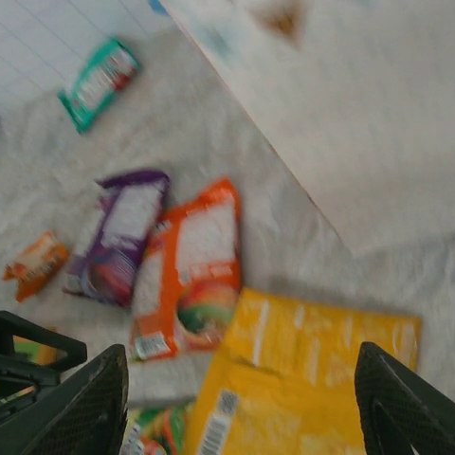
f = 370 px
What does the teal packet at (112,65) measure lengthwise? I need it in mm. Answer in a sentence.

The longest side of the teal packet at (112,65) is approximately 142 mm.

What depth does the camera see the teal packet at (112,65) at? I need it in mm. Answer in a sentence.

Along the camera's viewing axis, the teal packet at (112,65) is 570 mm out.

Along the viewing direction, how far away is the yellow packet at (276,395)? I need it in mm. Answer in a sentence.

The estimated depth of the yellow packet at (276,395) from the camera is 249 mm.

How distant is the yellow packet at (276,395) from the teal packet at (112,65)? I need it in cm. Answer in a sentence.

The distance of the teal packet at (112,65) from the yellow packet at (276,395) is about 53 cm.

